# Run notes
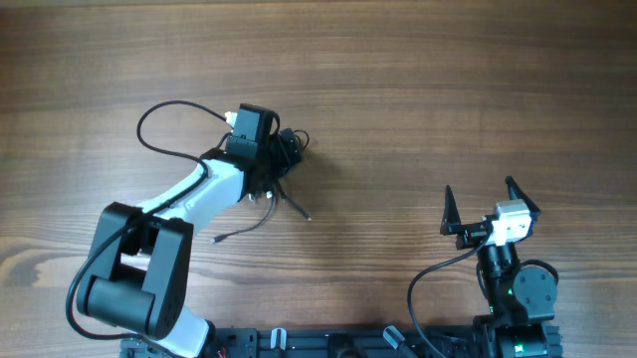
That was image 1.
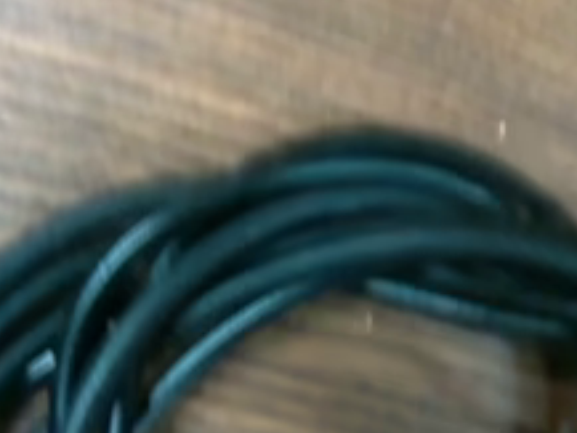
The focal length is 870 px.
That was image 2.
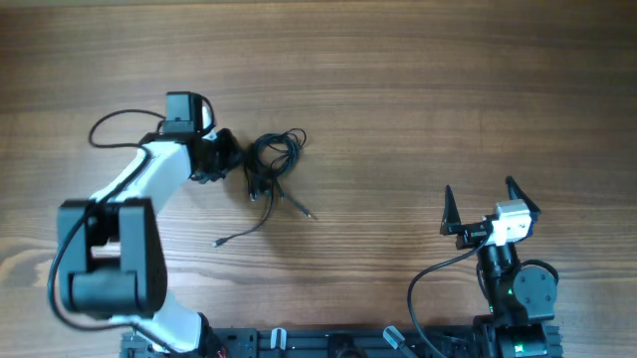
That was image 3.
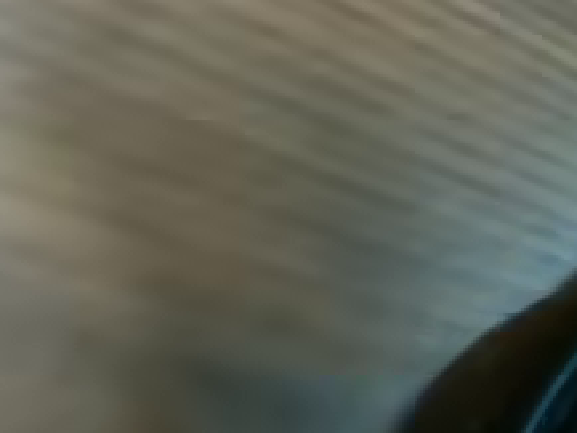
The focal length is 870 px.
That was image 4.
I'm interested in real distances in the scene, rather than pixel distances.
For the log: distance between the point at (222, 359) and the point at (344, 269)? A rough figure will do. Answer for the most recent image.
A string stretched from the point at (222, 359) to the point at (344, 269) would measure 2 cm.
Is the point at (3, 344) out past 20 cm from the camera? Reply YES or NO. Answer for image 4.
NO
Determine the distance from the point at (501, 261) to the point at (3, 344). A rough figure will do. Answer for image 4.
Straight-line distance, the point at (501, 261) to the point at (3, 344): 6 cm.
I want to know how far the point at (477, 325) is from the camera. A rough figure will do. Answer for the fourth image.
The picture puts the point at (477, 325) at a depth of 11 cm.
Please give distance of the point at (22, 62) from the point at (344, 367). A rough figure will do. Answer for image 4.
Going straight from the point at (22, 62) to the point at (344, 367) covers 5 cm.
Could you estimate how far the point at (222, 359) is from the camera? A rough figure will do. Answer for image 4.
Seen from the camera, the point at (222, 359) lies at a depth of 10 cm.
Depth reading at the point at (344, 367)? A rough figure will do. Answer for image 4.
Seen from the camera, the point at (344, 367) lies at a depth of 11 cm.
